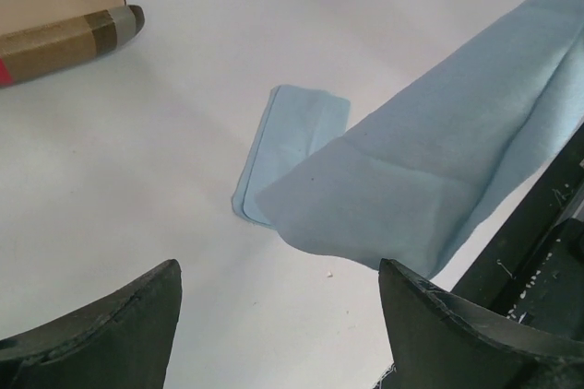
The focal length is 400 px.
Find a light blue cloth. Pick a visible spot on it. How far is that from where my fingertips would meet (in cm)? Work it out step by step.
Where the fingertips would meet: at (279, 271), depth ≈ 14.9 cm
Light blue cloth: at (389, 197), depth ≈ 13.7 cm
Ahead = object depth - fingertip depth = 13.7 - 14.9 = -1.2 cm
Right of the fingertips ≈ 3.8 cm
Down from the fingertips ≈ -2.7 cm
Total distance = √(ahead² + right² + down²) = √((-1.2)² + 3.8² + (-2.7)²) = 4.8 cm
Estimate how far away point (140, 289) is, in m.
0.112
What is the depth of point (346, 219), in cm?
15.0
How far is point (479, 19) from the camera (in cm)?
43.5
